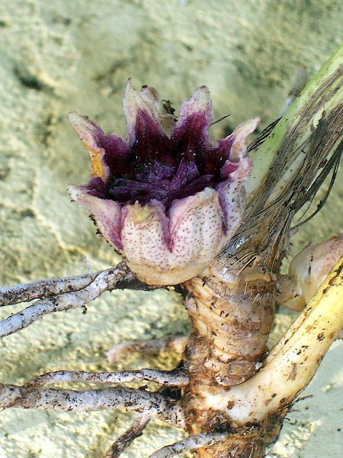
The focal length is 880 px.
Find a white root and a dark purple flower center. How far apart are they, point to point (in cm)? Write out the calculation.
White root: pixel (113, 378), depth ≈ 12.3 cm
Dark purple flower center: pixel (161, 162), depth ≈ 11.7 cm
Difference in the image plane ≈ 3.0 cm
Depth difference = 12.3 - 11.7 = 0.6 cm
Straight-line distance = sqrt(difference in the image plane^2 + depth difference^2) = sqrt(3.0^2 + 0.6^2) = 3.1 cm
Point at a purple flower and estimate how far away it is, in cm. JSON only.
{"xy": [165, 185], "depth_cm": 11.4}
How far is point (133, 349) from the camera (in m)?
0.145
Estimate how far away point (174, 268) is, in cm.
10.9
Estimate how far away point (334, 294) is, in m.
0.116
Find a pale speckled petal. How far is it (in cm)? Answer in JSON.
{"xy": [145, 238], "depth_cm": 10.5}
